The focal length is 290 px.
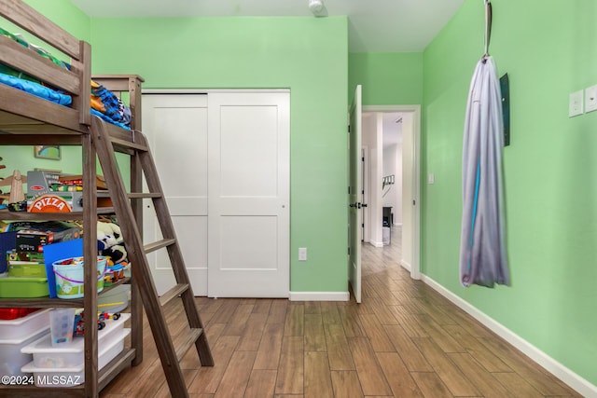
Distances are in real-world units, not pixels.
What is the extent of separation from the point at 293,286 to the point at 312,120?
1.59 metres

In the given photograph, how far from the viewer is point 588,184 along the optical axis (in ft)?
4.64

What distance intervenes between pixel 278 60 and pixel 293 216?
4.88 ft

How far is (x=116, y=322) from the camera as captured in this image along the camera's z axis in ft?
5.18

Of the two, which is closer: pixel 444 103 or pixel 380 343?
pixel 380 343

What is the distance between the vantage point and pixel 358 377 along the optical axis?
1545 millimetres

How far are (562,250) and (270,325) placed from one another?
6.19 feet

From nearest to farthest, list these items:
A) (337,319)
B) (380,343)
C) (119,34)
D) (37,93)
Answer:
(37,93) < (380,343) < (337,319) < (119,34)

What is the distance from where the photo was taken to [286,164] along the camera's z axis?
275cm

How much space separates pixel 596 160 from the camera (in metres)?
1.37

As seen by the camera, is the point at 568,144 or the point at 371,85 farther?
the point at 371,85

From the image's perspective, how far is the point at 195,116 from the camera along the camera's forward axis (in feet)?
9.16

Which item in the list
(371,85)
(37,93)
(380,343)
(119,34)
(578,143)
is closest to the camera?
(37,93)

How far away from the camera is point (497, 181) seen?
155cm

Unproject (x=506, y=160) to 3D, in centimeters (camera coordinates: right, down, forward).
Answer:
(143, -26, 199)

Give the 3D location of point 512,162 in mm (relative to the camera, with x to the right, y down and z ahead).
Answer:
(1427, -243, 1924)

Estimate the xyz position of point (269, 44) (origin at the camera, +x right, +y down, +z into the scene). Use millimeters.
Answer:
(-276, -1454, 2709)

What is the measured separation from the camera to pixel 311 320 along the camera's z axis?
229 centimetres

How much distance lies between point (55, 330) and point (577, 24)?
2.95m

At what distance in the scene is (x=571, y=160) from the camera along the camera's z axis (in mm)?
1501

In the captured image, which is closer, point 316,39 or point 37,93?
point 37,93

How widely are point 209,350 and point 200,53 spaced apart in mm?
2521

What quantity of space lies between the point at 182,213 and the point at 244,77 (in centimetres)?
144
